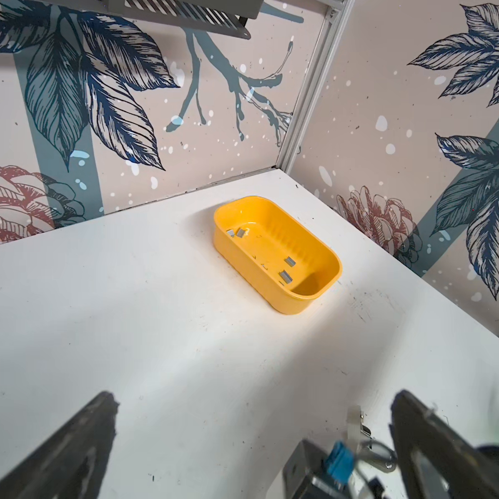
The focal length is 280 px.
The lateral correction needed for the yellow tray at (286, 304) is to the right.
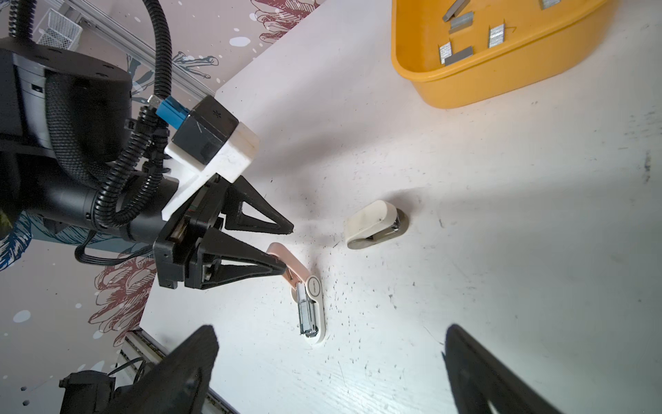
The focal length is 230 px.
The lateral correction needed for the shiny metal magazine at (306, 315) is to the left.
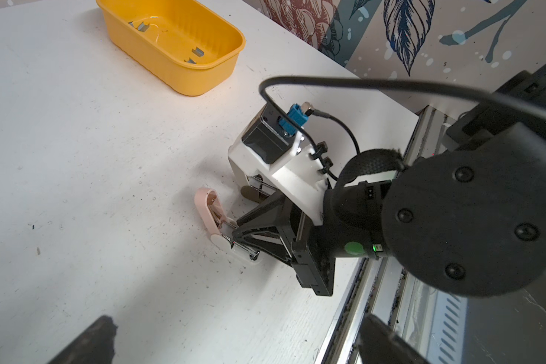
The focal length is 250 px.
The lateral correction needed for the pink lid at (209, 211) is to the left.
